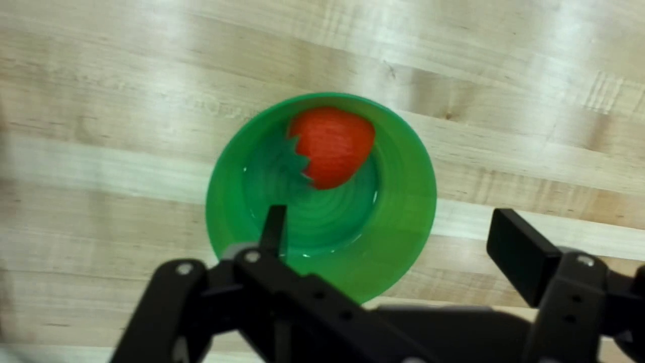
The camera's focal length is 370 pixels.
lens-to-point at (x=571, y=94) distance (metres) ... 0.25
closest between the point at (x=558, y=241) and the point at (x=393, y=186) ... point at (x=393, y=186)
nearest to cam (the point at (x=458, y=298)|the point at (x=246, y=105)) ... point at (x=246, y=105)
